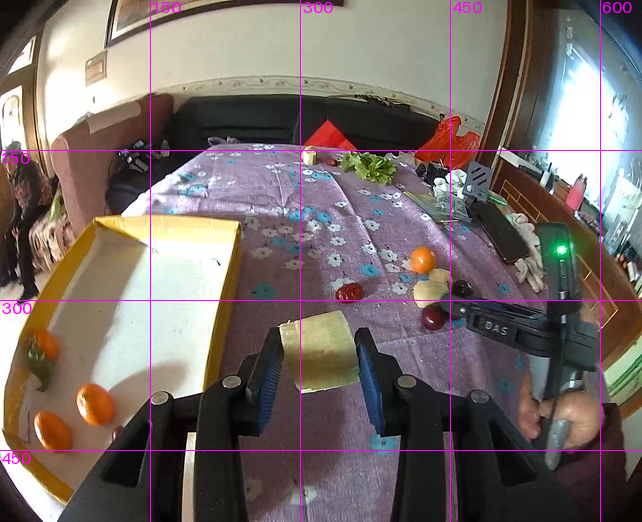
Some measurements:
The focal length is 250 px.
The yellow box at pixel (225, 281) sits 20 cm from the camera.
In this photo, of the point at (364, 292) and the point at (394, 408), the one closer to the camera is the point at (394, 408).
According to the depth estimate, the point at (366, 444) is 15 cm from the camera.
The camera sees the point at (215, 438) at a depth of 5 cm.
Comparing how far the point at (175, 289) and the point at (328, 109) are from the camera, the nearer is the point at (175, 289).
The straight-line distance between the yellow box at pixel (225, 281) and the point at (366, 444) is 18 cm.
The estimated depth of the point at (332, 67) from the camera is 120 cm.
